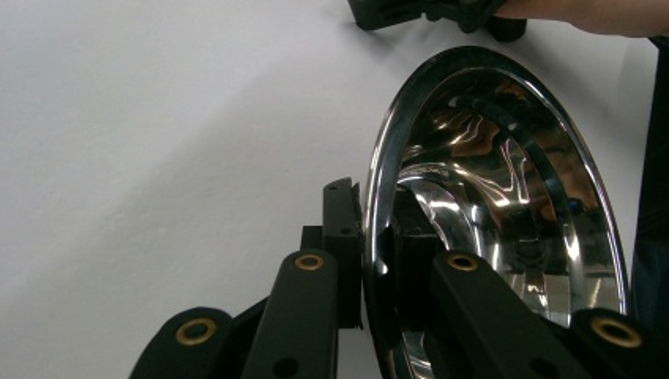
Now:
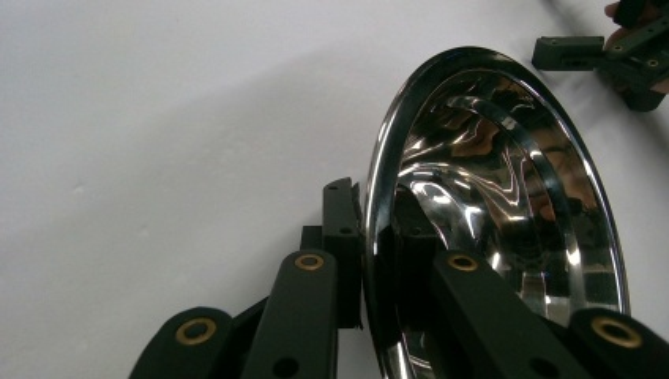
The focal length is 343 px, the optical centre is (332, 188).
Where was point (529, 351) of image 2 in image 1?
on the gripper
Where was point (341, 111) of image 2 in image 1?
[47, 189]
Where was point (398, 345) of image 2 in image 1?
moved
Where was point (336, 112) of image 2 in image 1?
[37, 194]
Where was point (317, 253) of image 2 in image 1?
on the gripper
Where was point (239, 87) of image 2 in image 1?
out of view
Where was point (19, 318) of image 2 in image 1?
out of view
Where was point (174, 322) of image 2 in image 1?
on the gripper
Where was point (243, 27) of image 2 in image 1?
out of view
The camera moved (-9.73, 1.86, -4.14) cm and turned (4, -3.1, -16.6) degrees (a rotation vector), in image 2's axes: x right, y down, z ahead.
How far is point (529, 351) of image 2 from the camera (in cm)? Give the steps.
Same point in image 1: it moves with the camera, so can't triangulate
Estimated depth ≈ 5.0 cm
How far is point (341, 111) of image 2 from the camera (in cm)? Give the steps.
Same point in image 1: (47, 189)
Lens distortion: small
Without the rotation = (47, 189) rotated by (-4, 3.1, 16.6) degrees = (86, 137)
Parallax in x = 86 - 341 = -255 px
Pixels from centre = 86 - 332 = -246 px
Depth = (focal length * move right - pixels from centre * move ahead) / parallax = (343 * (-9.73) - (-246) * (-4.14)) / (-255) = (-3337.39 - 1018.44) / (-255) = -4355.83 / (-255) = 17.1 cm
